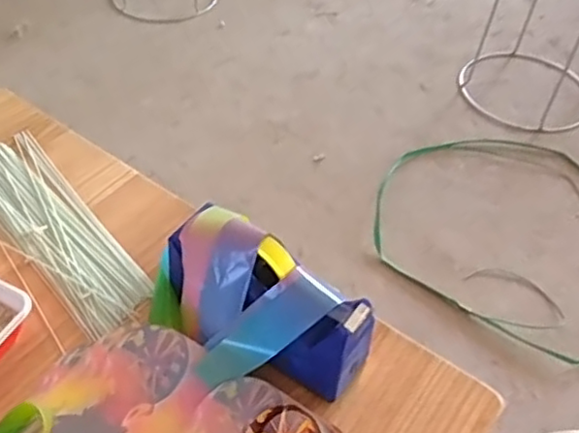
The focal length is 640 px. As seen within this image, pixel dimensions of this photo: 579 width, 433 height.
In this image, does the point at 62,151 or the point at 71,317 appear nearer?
the point at 71,317

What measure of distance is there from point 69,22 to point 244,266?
158.3cm

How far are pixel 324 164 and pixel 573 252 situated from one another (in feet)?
1.908

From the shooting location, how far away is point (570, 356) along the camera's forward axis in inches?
49.16

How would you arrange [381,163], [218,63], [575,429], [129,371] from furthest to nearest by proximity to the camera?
[218,63]
[381,163]
[575,429]
[129,371]

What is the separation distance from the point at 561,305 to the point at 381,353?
801 mm

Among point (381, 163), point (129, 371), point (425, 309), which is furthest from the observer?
point (381, 163)

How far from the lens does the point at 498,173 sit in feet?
5.219

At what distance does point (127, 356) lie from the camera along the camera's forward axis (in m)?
0.597

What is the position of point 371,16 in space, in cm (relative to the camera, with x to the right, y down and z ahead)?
(24.9, -61.7, 202.8)

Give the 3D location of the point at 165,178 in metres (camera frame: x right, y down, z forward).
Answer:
(-0.296, -0.090, 1.505)

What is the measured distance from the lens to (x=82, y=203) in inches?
29.70

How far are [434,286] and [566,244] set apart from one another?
33.4 cm

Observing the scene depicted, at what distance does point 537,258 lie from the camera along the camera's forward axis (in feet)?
4.727

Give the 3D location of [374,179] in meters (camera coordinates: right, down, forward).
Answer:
(0.201, -0.088, 1.576)

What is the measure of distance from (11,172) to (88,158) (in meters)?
0.098

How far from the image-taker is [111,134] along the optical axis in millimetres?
1574

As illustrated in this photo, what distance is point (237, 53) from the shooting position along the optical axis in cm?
184.2

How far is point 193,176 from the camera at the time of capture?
1.509 metres

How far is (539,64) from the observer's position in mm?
1885

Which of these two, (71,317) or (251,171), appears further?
(251,171)

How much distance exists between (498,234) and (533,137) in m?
0.357

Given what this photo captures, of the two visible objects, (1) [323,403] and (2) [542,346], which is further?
(2) [542,346]
